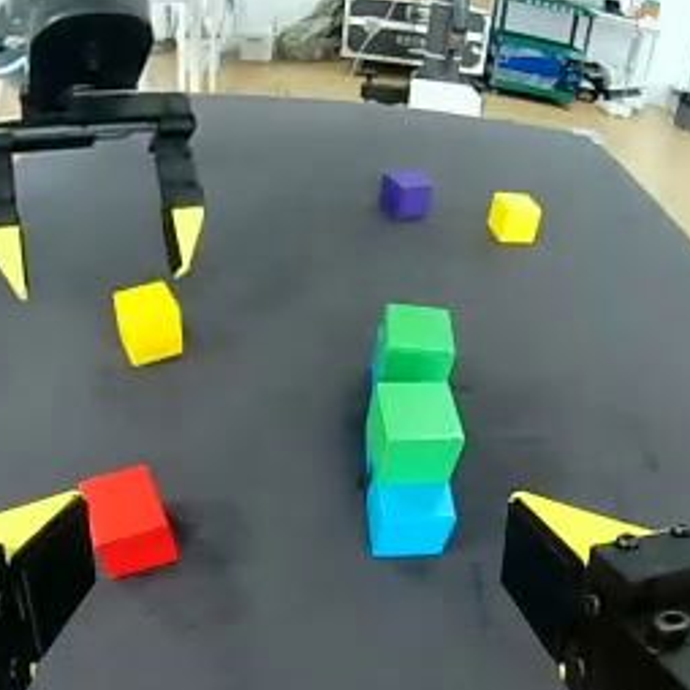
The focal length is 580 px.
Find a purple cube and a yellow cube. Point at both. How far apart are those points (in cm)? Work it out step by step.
Purple cube: pixel (406, 191), depth ≈ 43.9 cm
Yellow cube: pixel (148, 313), depth ≈ 29.2 cm
Difference in the image plane ≈ 18.2 cm
Depth difference = 43.9 - 29.2 = 14.7 cm
Distance = √(difference in the image plane² + depth difference²) = √(18.2² + 14.7²) = 23.4 cm
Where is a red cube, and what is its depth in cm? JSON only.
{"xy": [129, 522], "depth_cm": 19.2}
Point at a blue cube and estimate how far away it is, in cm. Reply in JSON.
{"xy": [414, 517], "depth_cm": 20.8}
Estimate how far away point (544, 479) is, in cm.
25.6
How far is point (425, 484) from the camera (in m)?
0.213
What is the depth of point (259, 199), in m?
0.464
